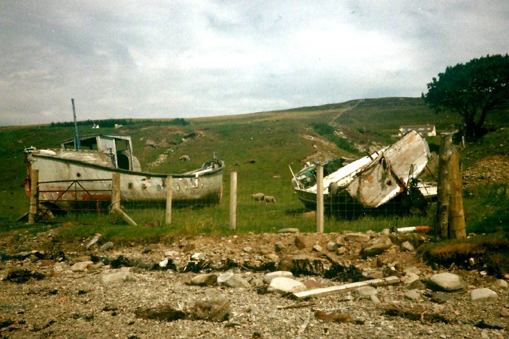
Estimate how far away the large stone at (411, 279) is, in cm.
548.4
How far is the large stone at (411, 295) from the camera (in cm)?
481.2
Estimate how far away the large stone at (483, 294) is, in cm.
466.8
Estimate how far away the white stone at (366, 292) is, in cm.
502.3
